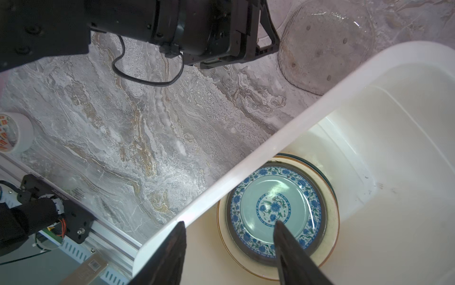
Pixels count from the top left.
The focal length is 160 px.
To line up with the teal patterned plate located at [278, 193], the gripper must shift right.
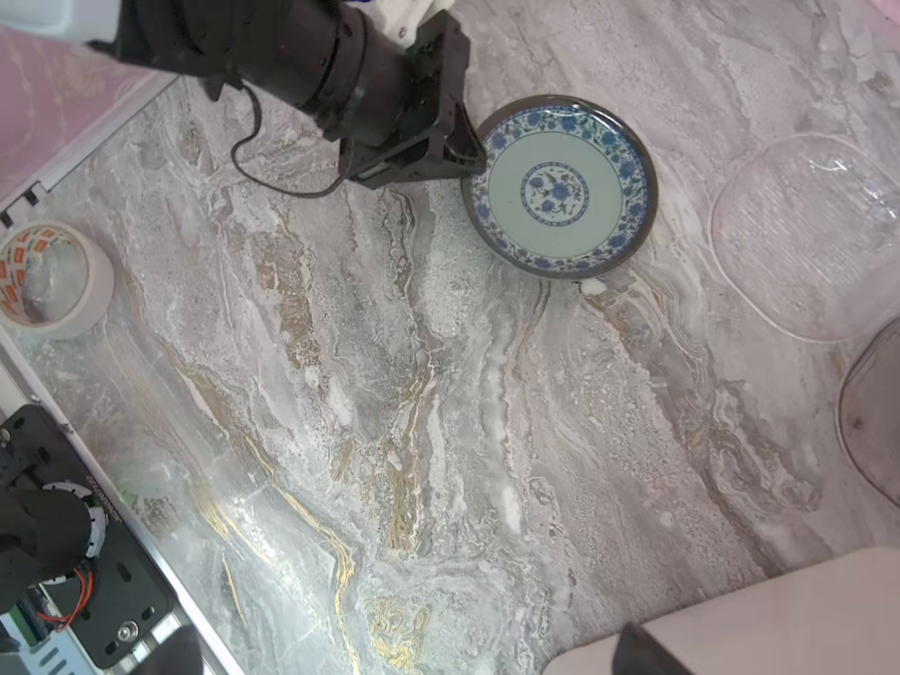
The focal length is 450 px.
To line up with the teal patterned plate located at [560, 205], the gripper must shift right.
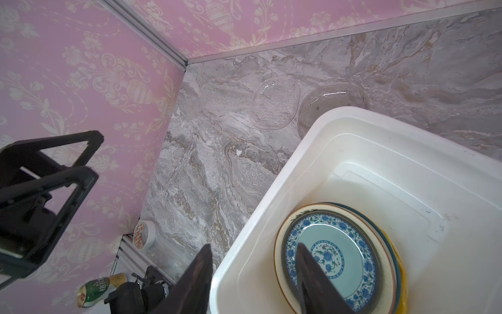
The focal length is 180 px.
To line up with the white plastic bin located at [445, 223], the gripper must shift right.
